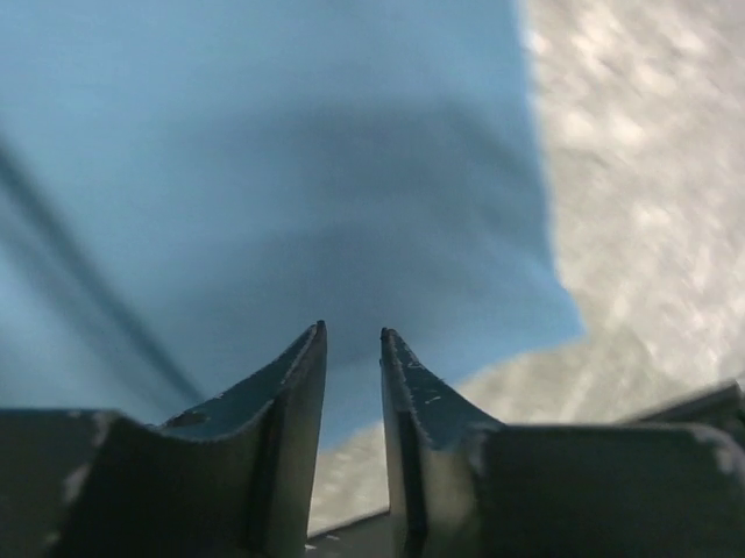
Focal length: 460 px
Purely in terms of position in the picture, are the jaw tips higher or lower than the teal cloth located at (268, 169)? Lower
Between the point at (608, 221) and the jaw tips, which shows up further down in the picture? The jaw tips
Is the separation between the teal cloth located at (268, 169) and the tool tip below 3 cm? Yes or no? No
